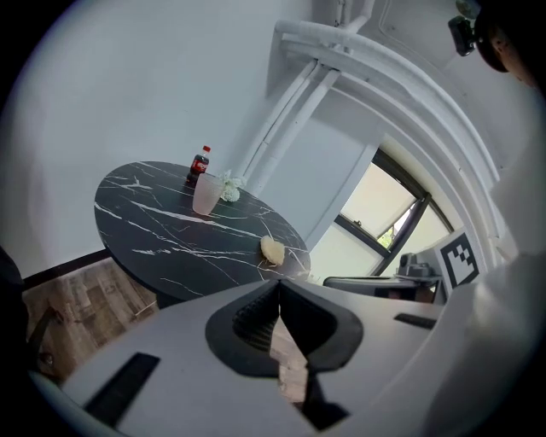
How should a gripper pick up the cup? Grip it gently around its sides and keep it upright, in case it is flimsy or has something in it.
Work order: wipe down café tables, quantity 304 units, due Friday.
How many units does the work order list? 304 units
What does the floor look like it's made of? It looks like wood or wood-effect planks.
depth check: the point at 322,276 beyond the spot at 274,250? Answer yes or no. yes
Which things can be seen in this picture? There is a round table with a bottle, a cup, a crumpled pale green item and a small tan object on it, plus a window, white pipes, a floor and a black-and-white square marker.
Depth reading at the point at 284,107? Measure in centimetres. Just the number. 79.7
